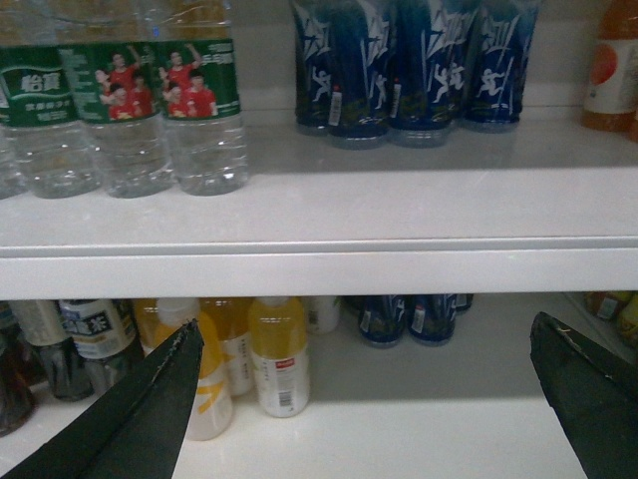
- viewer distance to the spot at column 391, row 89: 44cm
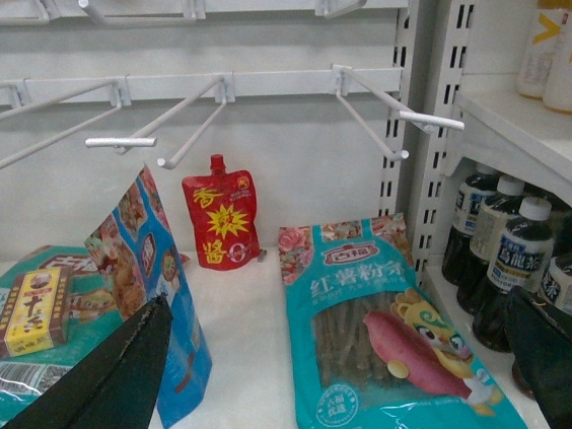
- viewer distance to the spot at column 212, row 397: 42cm
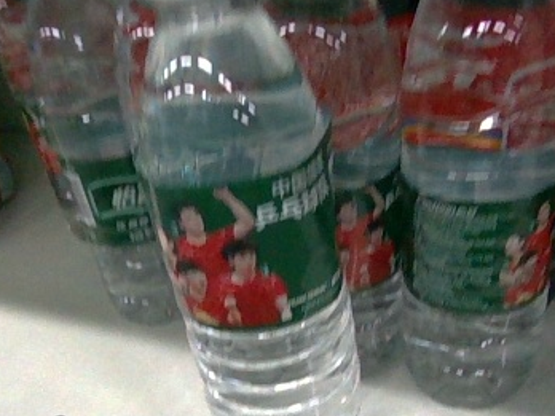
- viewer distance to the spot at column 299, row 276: 20cm
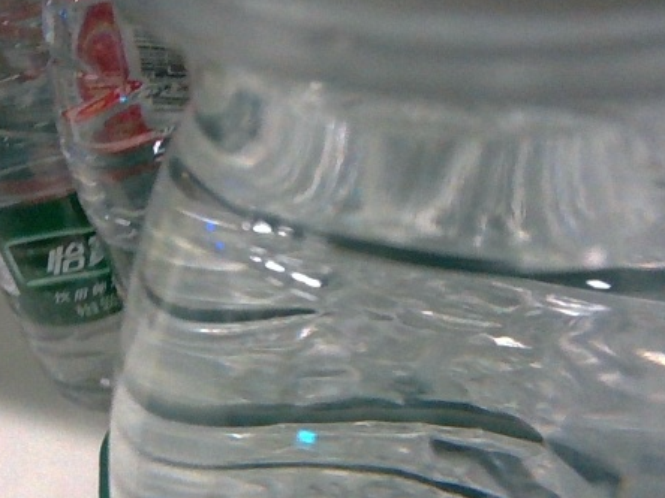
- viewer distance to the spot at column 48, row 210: 18cm
